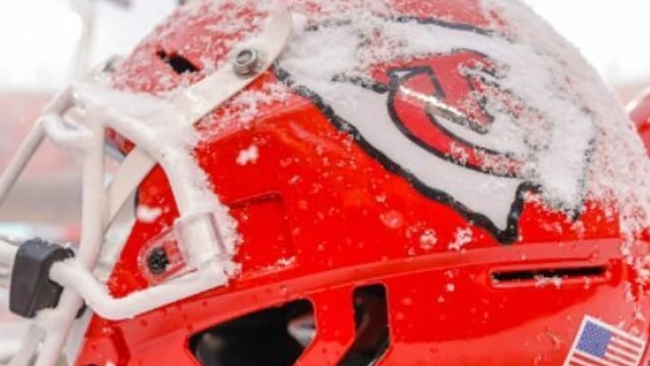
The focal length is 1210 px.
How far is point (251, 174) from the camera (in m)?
0.574
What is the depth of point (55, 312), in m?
0.585
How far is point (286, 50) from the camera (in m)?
0.593
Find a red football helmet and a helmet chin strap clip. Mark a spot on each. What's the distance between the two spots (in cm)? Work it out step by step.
Red football helmet: pixel (328, 215), depth ≈ 56.5 cm
Helmet chin strap clip: pixel (34, 277), depth ≈ 58.1 cm
Difference in the image plane ≈ 14.3 cm
Depth difference = 58.1 − 56.5 = 1.6 cm
Distance = √(difference in the image plane² + depth difference²) = √(14.3² + 1.6²) = 14.4 cm
